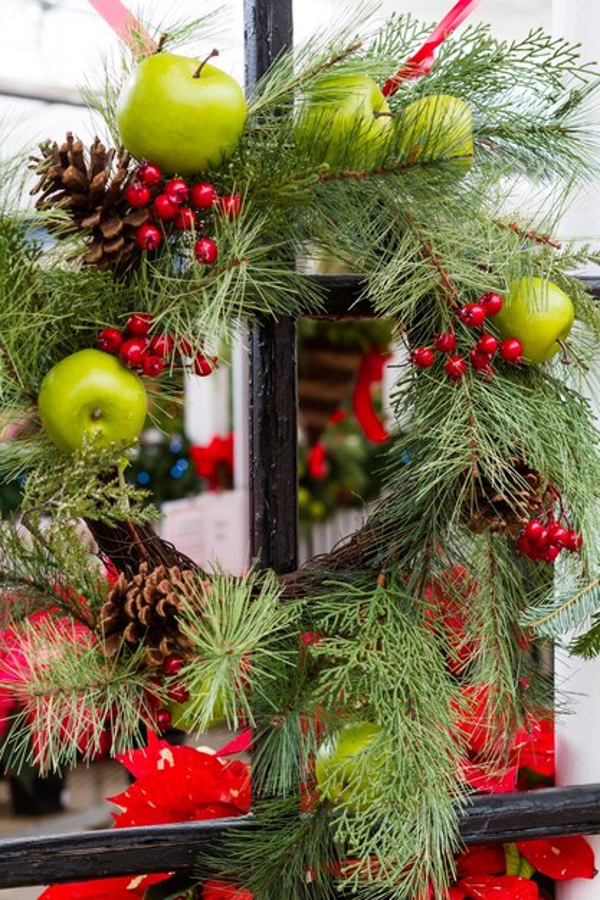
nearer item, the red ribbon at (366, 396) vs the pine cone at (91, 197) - The pine cone
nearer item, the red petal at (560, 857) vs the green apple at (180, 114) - The green apple
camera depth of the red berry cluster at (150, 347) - 105.5 centimeters
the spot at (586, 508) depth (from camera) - 115.4 centimeters
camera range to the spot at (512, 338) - 115.1 centimeters
